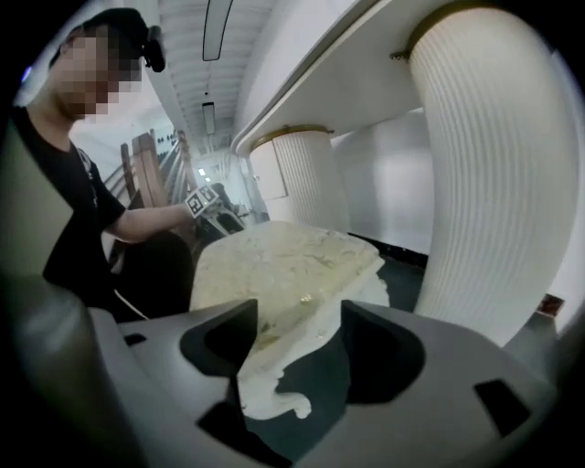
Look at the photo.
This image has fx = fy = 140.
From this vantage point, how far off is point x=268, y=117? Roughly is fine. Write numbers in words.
thirty-six centimetres
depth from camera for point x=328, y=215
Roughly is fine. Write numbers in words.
fifty-eight centimetres
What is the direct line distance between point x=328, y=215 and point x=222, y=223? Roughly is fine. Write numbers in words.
forty-two centimetres
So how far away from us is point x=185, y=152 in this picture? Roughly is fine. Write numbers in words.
two hundred thirty-nine centimetres
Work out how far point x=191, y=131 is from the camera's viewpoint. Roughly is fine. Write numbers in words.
two hundred fifty-four centimetres
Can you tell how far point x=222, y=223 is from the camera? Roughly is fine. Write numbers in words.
forty-three centimetres
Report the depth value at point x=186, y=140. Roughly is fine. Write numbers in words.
two hundred forty-four centimetres
